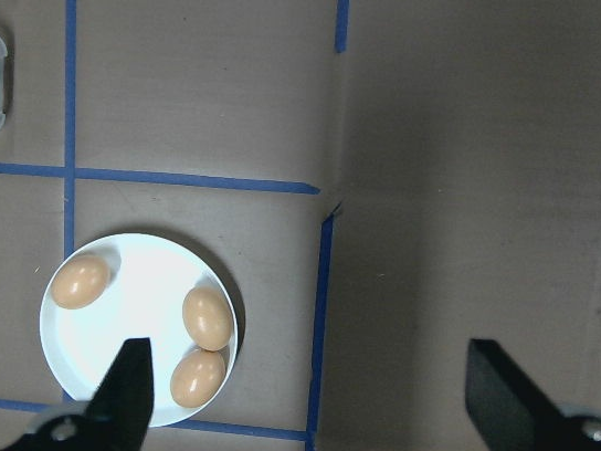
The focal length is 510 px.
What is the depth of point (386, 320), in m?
0.461
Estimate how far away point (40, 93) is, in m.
0.461
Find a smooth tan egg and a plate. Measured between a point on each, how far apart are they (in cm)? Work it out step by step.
Smooth tan egg: at (207, 315), depth ≈ 43.7 cm
Plate: at (156, 271), depth ≈ 46.9 cm
Offset in the image plane ≈ 5.9 cm
Depth offset = 46.9 - 43.7 = 3.2 cm
Distance = sqrt(offset in the image plane^2 + depth offset^2) = sqrt(5.9^2 + 3.2^2) = 6.7 cm
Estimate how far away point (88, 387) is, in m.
0.489
